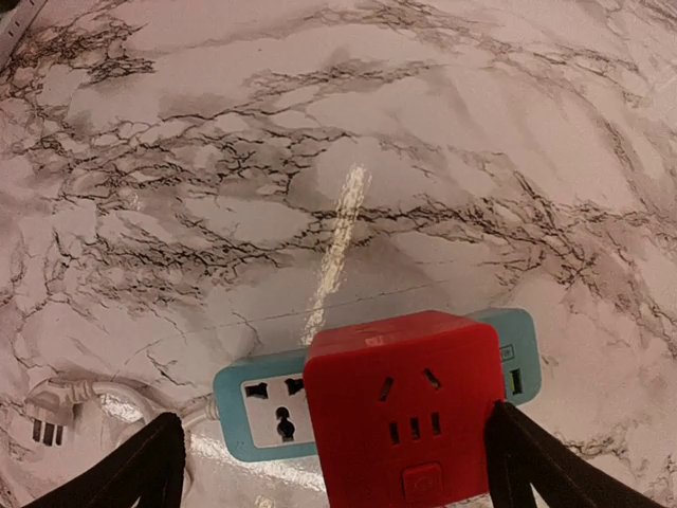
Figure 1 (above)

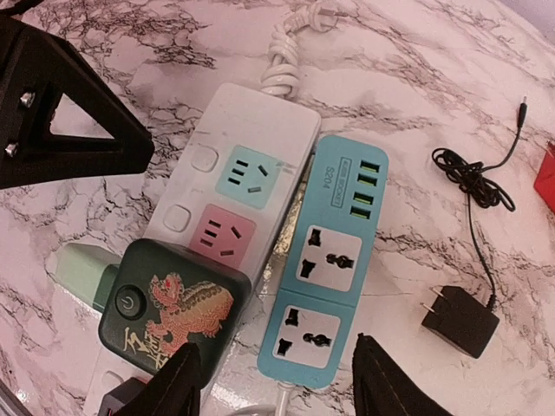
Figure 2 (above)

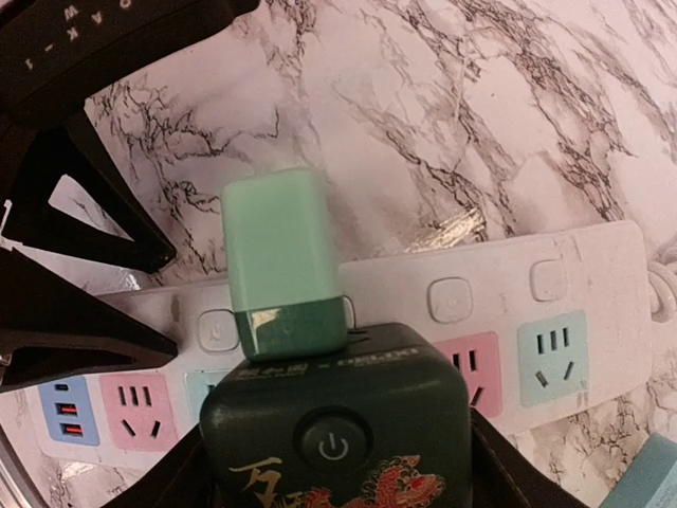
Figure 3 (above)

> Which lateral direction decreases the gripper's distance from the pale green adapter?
Left.
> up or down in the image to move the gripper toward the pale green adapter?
Up.
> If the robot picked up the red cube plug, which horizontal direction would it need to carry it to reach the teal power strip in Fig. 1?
Left.
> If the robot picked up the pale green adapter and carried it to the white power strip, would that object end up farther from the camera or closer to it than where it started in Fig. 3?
Farther.
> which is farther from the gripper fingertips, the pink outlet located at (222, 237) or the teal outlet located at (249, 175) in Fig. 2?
The teal outlet.
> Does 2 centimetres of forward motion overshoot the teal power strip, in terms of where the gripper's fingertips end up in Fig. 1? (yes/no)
No.
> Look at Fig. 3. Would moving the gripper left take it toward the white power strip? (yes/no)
No.
